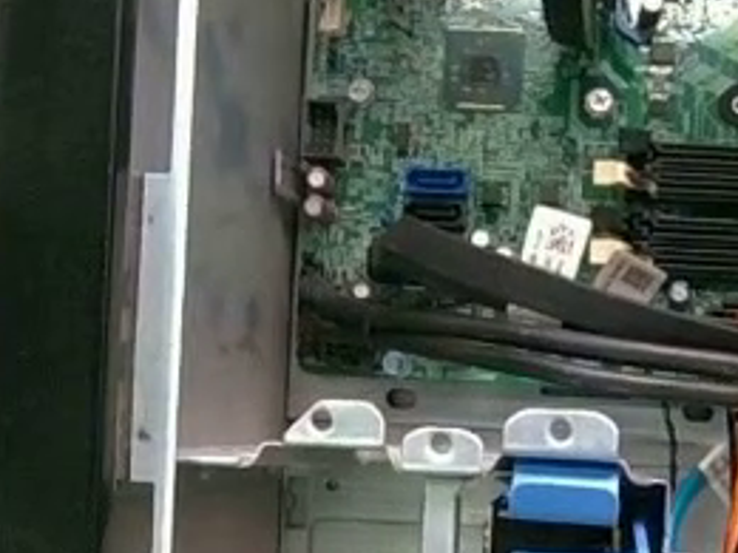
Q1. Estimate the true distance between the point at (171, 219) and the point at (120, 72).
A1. 0.021 m.

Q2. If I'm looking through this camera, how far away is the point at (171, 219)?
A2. 0.171 m.

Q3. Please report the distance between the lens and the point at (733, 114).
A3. 0.305 m.

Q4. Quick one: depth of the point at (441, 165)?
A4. 0.317 m.

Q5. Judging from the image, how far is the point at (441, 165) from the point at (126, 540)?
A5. 0.177 m.

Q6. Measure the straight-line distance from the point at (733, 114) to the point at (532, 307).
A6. 0.106 m.

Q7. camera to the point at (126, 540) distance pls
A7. 0.164 m.

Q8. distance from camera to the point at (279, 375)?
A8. 0.309 m.

